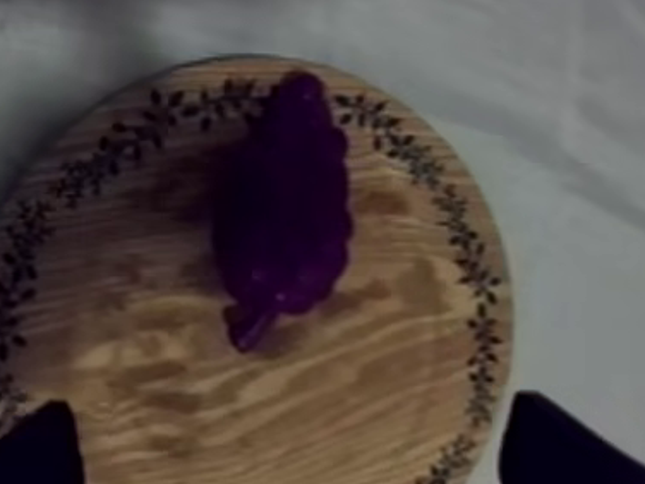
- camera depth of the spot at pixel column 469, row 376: 0.383 meters.
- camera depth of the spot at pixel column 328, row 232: 0.297 meters.
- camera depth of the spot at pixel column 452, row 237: 0.369 meters.
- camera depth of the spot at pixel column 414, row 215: 0.360 meters.
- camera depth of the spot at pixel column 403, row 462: 0.373 meters.
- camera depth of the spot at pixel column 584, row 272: 0.417 meters.
